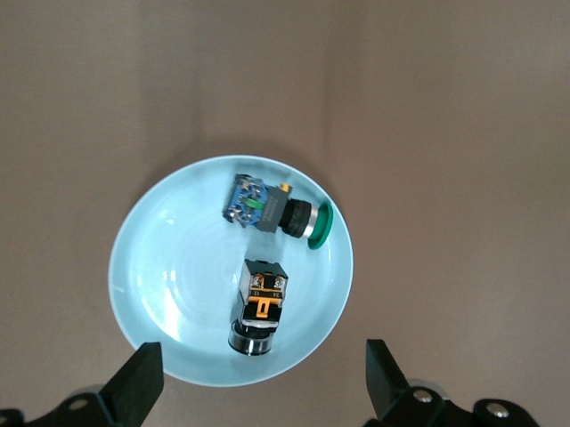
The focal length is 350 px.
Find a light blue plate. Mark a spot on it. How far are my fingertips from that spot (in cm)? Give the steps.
Where the fingertips would meet: at (266, 347), depth ≈ 16.4 cm
Light blue plate: at (170, 285), depth ≈ 26.7 cm
Forward = object depth − fingertip depth = 26.7 − 16.4 = 10.3 cm
Right of the fingertips ≈ -8.1 cm
Down from the fingertips ≈ -1.0 cm
Total distance = √(forward² + right² + down²) = √(10.3² + (-8.1)² + (-1.0)²) = 13.1 cm
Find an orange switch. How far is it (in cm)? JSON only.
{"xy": [264, 302], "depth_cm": 25.1}
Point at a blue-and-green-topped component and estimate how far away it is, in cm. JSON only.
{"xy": [258, 207], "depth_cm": 24.5}
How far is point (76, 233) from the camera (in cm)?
24.6
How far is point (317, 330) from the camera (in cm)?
29.9
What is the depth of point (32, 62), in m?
0.221
